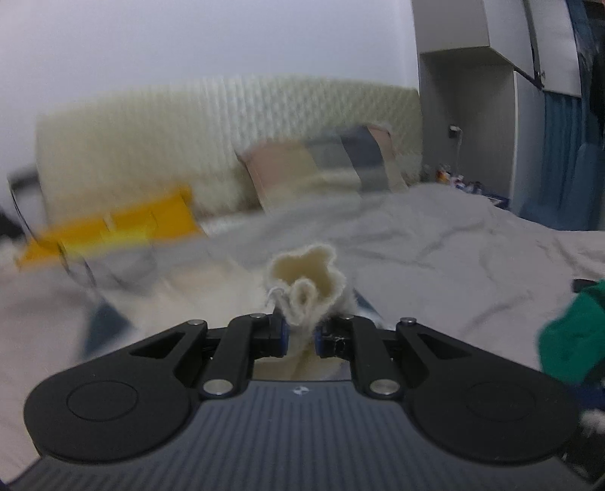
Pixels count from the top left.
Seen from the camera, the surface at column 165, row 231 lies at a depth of 69.6 cm.
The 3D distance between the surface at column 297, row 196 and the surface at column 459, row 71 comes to 137.5 cm.
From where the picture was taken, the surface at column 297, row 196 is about 90.6 cm away.
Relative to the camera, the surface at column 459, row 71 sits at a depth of 131.4 cm.
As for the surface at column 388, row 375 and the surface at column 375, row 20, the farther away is the surface at column 375, row 20.
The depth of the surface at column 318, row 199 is 82.7 cm.
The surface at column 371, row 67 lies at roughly 120.6 cm from the camera.
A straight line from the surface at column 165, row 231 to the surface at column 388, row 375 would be 74.6 cm long.
